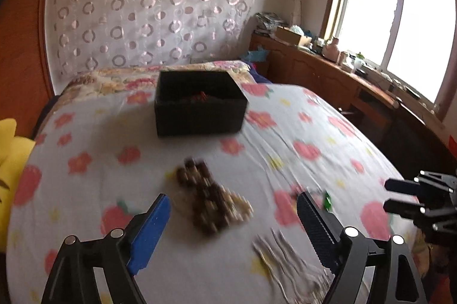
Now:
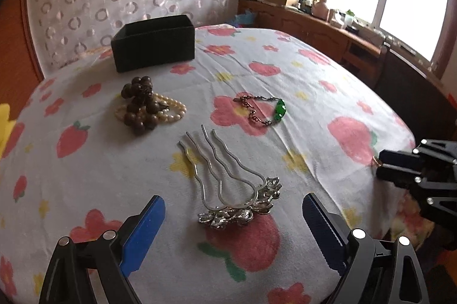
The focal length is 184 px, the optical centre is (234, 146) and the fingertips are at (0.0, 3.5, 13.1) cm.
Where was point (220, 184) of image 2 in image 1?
[292, 281]
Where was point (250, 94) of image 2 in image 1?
[302, 186]
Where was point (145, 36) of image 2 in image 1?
[195, 107]
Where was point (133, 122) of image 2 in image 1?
[206, 226]
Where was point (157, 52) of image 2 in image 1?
[206, 124]
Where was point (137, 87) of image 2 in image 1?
[199, 179]
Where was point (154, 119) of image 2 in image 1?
[225, 220]
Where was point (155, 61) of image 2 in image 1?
[202, 132]
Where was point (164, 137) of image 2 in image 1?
[237, 239]
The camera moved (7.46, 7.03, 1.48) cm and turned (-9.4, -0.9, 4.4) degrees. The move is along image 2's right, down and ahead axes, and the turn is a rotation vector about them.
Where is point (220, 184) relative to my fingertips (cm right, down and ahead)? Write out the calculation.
In image 1: (292, 281)
Lens distortion: too large to triangulate
Depth by eye ≈ 13.4 cm
Right of the camera = (x - centre x) · depth / focal length = (220 - 234) · 13.4 / 184 = -1.0 cm
Down from the camera = (y - centre y) · depth / focal length = (184 - 146) · 13.4 / 184 = 2.8 cm
Offset = (right, down, depth) - fingertips = (-1.0, 2.8, 13.4) - (0.0, 3.5, 13.1) = (-1.0, -0.7, 0.3) cm
Between the fingers? maybe
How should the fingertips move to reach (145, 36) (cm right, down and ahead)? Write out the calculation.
In image 1: (195, 107)
Lens distortion: too large to triangulate
Depth by eye ≈ 20.4 cm
Right of the camera ≈ -12.5 cm
Down from the camera ≈ -15.5 cm
Offset = (right, down, depth) - fingertips = (-12.5, -15.5, 20.4) - (0.0, 3.5, 13.1) = (-12.5, -19.0, 7.3) cm
Between the fingers? no
